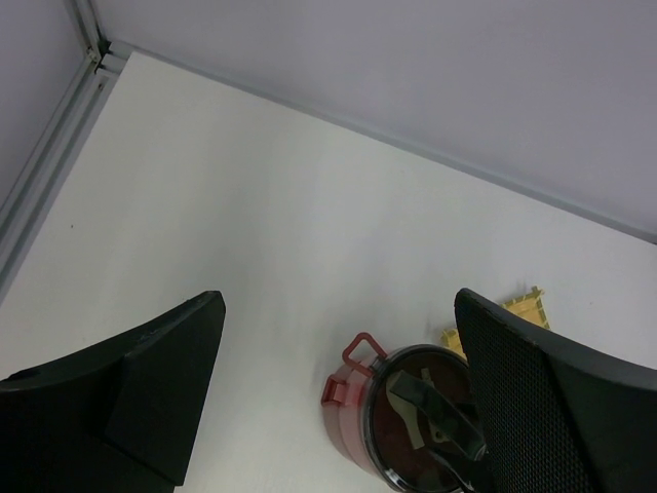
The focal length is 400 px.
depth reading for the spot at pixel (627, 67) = 19.7 in
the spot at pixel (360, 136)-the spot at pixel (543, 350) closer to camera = the spot at pixel (543, 350)
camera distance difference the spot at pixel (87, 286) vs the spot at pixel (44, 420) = 17.4 in
